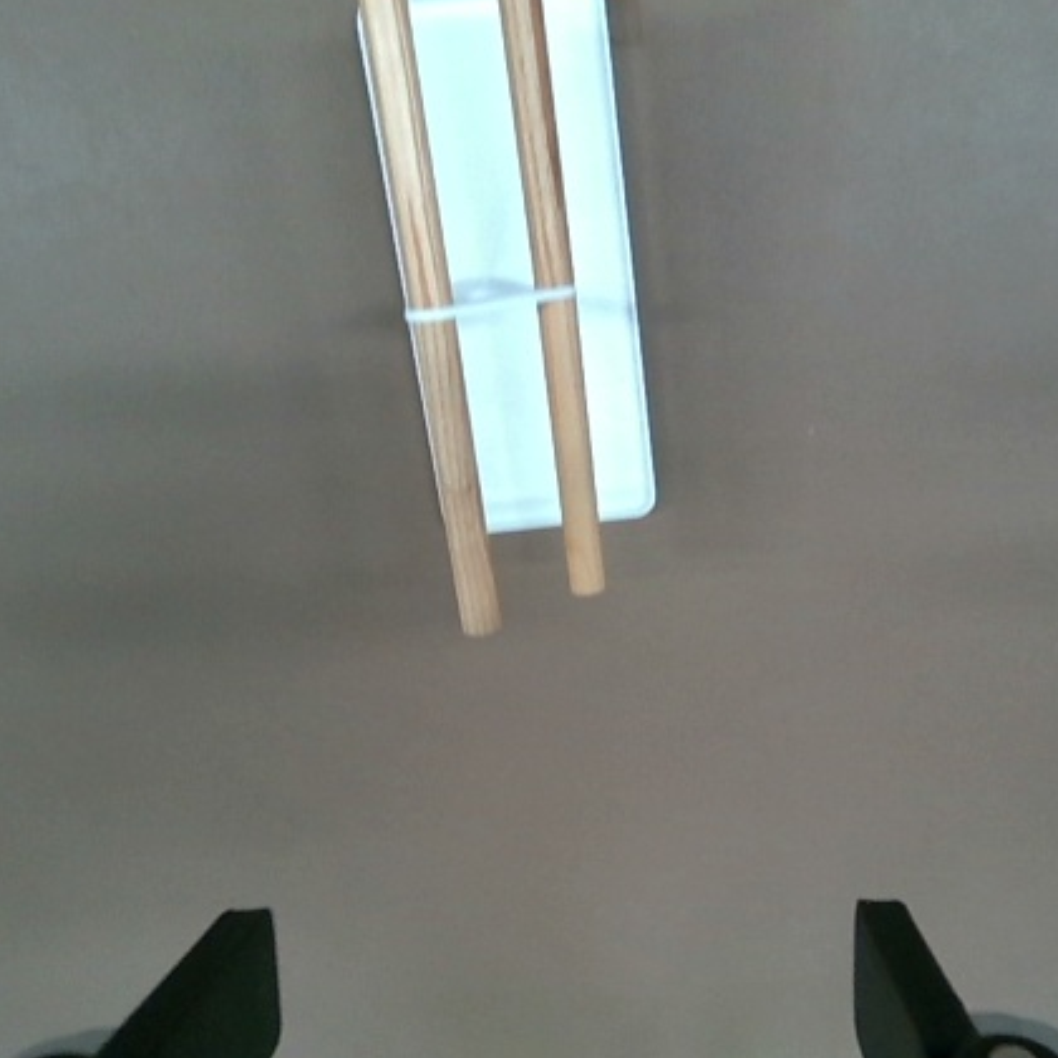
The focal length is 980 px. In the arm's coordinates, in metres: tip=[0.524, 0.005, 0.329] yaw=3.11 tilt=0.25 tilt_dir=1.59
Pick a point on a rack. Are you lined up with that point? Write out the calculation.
Rack: pixel (505, 268)
Where the gripper would land: (596, 508)
Offset right in the picture ≈ -0.039 m
Offset up in the picture ≈ 0.088 m
Picture right, in the arm's axes = (cos(yaw), sin(yaw)) = (cos(3.11), sin(3.11)) = (-1.000, 0.032)
Picture up, in the arm's axes = (-sin(yaw), cos(yaw)) = (-0.032, -1.000)
Move = offset right × picture right + offset up × picture up = -0.039 × (-1.000, 0.032) + 0.088 × (-0.032, -1.000) = (0.036, -0.089) m
Target = tip + move = (0.524, 0.005) + (0.036, -0.089) = (0.560, -0.084) m
Length of the move = √(0.036² + (-0.089)²) = 0.096 m
Lined up (within 0.02 m)? 0.096 ≥ 0.02, so no
